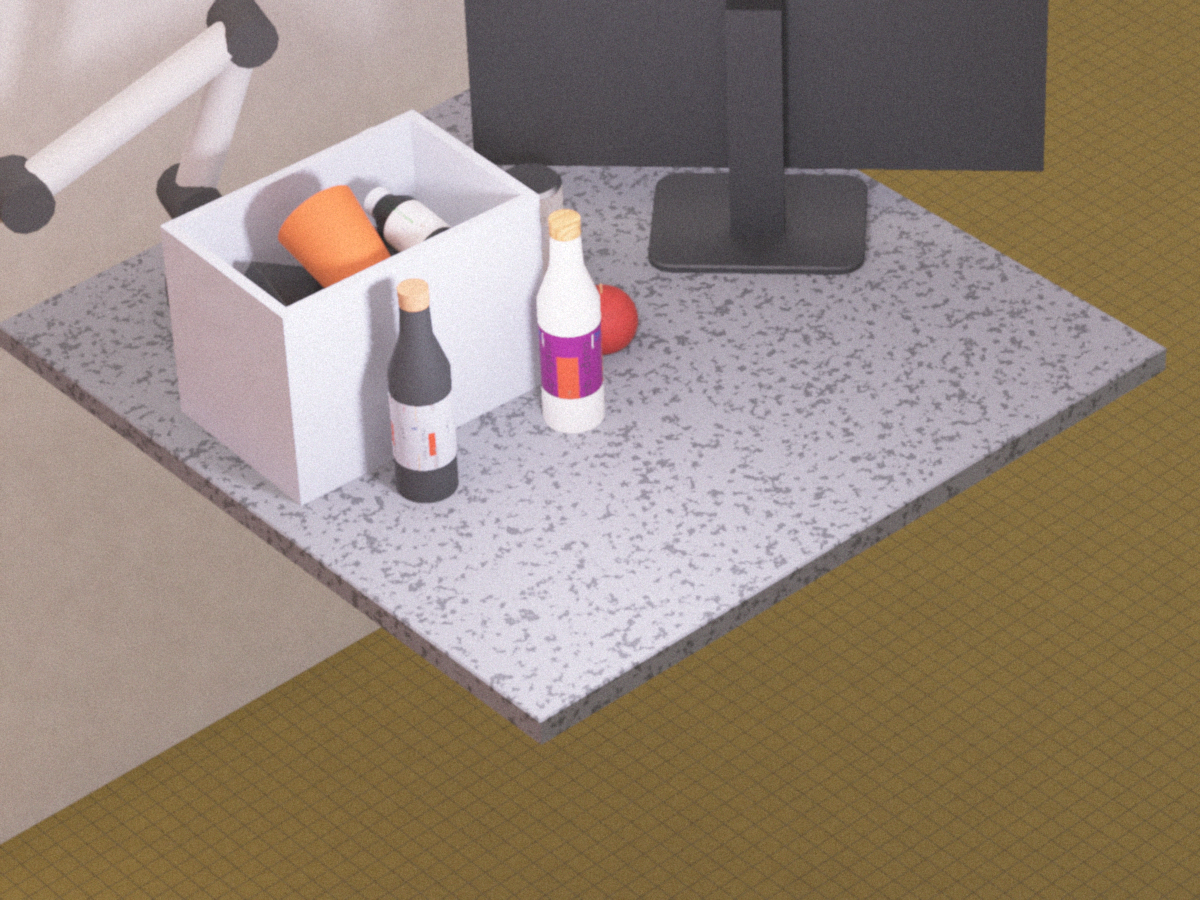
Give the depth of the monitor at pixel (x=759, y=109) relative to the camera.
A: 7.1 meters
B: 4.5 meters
B
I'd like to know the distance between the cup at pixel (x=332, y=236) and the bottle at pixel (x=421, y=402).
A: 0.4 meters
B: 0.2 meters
B
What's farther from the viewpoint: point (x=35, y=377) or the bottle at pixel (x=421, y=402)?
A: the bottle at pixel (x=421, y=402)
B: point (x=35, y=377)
B
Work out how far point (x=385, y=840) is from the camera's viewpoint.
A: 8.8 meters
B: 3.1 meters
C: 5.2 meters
C
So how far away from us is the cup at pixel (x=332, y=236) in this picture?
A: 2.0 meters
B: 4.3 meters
B
